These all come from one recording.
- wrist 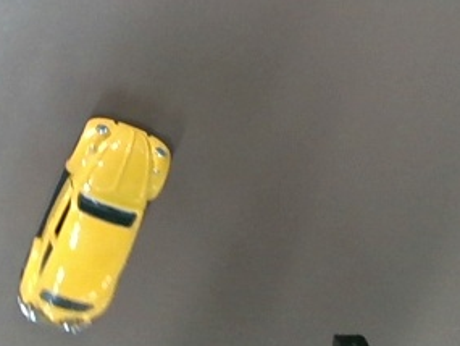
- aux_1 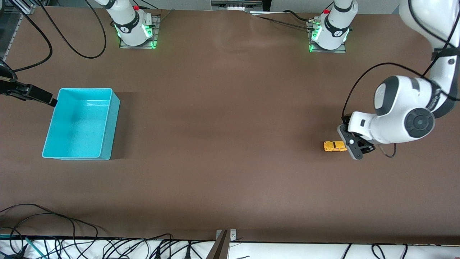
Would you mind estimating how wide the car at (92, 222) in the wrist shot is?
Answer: 4.7 cm.
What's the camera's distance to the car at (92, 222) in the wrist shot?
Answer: 29.8 cm.
